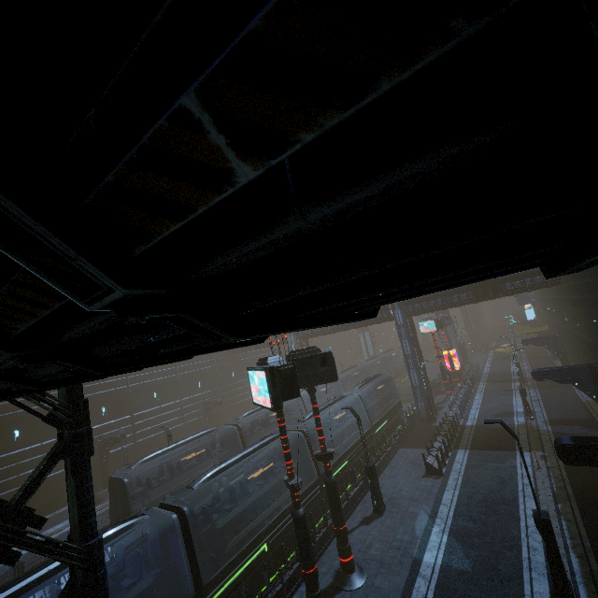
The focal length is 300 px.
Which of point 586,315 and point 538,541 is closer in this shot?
point 538,541

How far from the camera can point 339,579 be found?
12.3 meters

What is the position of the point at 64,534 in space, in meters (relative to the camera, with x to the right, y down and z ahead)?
(-16.79, 16.85, 21.36)

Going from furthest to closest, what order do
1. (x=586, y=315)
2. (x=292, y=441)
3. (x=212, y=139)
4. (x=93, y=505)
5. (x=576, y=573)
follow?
(x=586, y=315), (x=292, y=441), (x=576, y=573), (x=93, y=505), (x=212, y=139)

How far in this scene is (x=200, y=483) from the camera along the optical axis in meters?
12.8

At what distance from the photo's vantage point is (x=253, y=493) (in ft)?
47.9

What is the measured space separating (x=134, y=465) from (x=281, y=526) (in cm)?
900

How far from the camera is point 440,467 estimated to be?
61.8 ft

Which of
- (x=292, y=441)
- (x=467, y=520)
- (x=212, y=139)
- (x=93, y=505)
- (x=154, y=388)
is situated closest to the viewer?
(x=212, y=139)

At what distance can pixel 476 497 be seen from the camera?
52.3 feet

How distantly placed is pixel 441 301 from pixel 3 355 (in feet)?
97.4

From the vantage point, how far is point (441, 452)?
19.9 m

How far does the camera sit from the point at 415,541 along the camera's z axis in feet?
45.1

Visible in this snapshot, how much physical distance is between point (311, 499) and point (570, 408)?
76.8 feet

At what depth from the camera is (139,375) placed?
34.1 metres

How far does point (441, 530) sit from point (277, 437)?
8973 millimetres

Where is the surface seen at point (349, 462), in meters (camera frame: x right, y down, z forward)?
(3.49, 11.23, 20.47)

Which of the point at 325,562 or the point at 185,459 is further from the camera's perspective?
the point at 185,459

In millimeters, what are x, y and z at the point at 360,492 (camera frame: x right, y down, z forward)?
(3688, 11682, 18016)

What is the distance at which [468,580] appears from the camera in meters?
11.2

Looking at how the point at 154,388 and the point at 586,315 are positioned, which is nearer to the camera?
the point at 586,315

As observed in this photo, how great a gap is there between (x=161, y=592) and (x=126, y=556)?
5.69 m

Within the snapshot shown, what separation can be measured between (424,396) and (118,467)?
3139 cm
